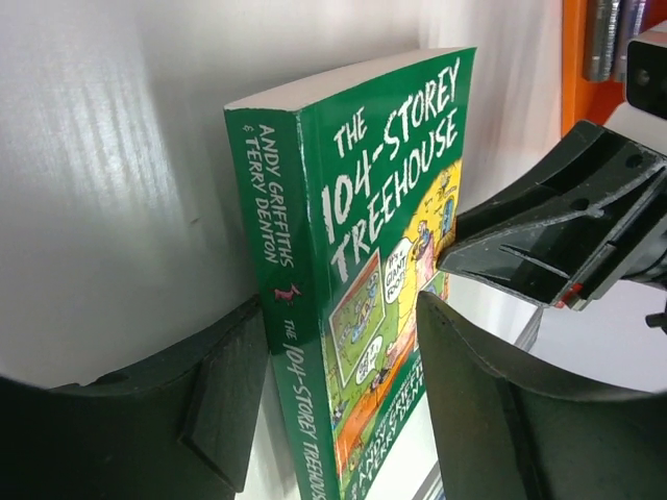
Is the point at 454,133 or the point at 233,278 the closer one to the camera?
the point at 233,278

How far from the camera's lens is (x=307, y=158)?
0.098m

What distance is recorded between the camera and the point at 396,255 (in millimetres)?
169

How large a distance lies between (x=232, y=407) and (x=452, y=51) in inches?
6.07

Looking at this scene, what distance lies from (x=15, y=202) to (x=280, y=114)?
0.057 m

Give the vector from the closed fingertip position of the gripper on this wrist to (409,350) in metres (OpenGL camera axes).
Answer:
(0.036, -0.034, -0.066)

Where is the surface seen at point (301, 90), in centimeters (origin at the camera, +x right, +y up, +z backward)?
(-1.0, 4.3, -10.9)

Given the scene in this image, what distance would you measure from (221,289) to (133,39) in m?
0.072

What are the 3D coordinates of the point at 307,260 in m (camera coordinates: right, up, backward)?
(-0.009, -0.003, -0.113)

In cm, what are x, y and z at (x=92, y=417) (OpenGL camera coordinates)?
(-2.9, -1.9, -4.7)

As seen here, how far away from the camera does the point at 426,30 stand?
18.6 cm

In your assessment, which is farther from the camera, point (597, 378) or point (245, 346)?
point (597, 378)

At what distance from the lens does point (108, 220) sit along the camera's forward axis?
96 millimetres

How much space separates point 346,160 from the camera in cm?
11.5

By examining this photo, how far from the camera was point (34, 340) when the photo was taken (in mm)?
90

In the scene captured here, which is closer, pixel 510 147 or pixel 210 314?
pixel 210 314

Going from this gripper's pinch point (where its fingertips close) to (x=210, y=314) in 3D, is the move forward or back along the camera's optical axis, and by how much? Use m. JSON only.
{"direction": "back", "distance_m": 0.020}

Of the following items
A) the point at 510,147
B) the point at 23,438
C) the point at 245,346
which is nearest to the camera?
the point at 23,438

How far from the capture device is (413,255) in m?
0.186

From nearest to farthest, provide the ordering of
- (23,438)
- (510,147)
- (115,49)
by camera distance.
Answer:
(23,438) < (115,49) < (510,147)

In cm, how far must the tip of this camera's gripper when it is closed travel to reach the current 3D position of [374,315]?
2.1

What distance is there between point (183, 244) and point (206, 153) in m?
0.026

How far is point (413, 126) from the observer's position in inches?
5.86

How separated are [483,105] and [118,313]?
0.249 metres

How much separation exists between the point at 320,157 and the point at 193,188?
37 mm

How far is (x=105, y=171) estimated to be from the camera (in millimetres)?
93

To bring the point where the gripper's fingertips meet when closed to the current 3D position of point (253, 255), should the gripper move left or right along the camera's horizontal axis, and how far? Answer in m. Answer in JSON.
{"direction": "left", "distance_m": 0.026}
